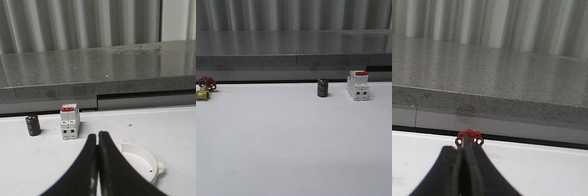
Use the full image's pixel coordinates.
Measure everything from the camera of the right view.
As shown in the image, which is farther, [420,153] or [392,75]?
[392,75]

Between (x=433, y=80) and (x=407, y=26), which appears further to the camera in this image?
(x=407, y=26)

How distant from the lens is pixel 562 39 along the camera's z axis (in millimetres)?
1178

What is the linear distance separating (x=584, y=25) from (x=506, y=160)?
84.1 centimetres

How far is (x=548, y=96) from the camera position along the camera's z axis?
618 mm

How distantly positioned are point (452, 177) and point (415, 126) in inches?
20.22

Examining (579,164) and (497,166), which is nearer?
(497,166)

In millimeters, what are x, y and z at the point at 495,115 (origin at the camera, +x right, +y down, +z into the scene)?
(11, 36, 592)

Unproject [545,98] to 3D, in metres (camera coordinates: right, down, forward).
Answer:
(0.112, 0.000, 0.607)

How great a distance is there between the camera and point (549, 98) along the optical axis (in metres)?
0.611

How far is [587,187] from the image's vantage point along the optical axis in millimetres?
502

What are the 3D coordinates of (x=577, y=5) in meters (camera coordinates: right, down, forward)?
(0.331, -0.352, 1.155)

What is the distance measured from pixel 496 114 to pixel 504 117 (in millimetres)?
27

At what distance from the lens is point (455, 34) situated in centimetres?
114.1

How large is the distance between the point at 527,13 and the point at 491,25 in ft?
0.468

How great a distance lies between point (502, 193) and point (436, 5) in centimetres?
108.2

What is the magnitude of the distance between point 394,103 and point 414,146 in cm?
9.5

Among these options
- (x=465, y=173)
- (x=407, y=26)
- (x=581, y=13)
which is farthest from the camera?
(x=581, y=13)

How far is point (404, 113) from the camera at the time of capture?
572 millimetres

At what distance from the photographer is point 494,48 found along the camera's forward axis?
1.118 meters

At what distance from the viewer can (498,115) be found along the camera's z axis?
0.593m

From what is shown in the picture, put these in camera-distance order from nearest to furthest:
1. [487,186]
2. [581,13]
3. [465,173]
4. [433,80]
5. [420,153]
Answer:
[487,186] → [465,173] → [420,153] → [433,80] → [581,13]

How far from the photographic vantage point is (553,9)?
1.161m
